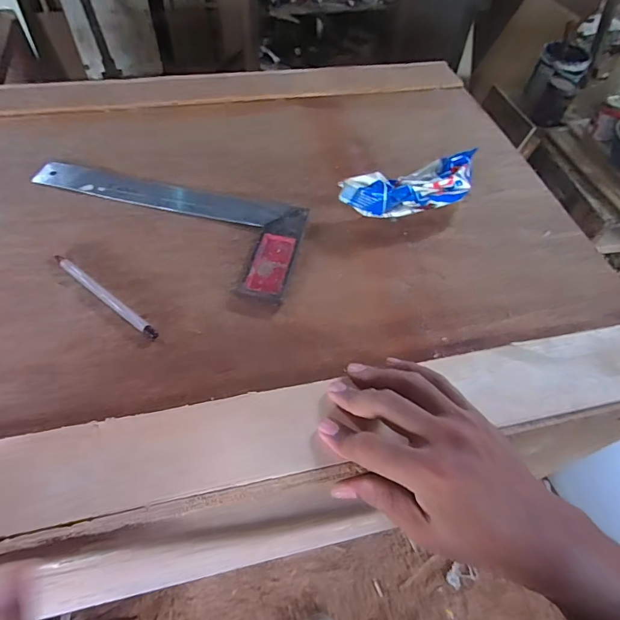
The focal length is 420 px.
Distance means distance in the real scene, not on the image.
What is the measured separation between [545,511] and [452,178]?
1.051 feet

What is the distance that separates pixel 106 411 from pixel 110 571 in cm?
21.2

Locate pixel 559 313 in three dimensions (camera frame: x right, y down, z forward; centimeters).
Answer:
(23.6, 0.4, 39.7)

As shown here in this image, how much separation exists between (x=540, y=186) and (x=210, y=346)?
0.430 metres

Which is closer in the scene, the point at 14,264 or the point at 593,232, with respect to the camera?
the point at 14,264

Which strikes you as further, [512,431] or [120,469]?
[512,431]

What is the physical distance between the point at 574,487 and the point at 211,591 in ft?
4.757

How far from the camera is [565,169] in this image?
1.571 meters

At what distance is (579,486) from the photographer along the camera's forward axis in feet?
5.522

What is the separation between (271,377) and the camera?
0.340 m

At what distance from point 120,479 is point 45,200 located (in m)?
0.311

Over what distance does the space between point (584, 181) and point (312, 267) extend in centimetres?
155.5

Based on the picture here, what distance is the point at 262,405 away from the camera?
0.321 meters

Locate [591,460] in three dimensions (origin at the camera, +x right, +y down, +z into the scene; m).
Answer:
(1.078, 0.575, 1.604)

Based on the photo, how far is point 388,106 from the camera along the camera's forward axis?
0.594 metres

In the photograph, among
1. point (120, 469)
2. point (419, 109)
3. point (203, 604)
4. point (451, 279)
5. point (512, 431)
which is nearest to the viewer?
point (120, 469)

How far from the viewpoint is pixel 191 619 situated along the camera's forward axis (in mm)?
1287

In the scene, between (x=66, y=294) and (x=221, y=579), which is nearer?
(x=66, y=294)

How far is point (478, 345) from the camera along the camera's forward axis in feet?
1.225

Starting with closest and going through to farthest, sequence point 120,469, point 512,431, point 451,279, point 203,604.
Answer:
point 120,469, point 512,431, point 451,279, point 203,604

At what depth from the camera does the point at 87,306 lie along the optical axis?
368 millimetres

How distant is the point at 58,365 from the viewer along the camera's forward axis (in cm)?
33.6

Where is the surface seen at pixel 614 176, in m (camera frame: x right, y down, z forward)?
(1.061, -0.466, 1.458)
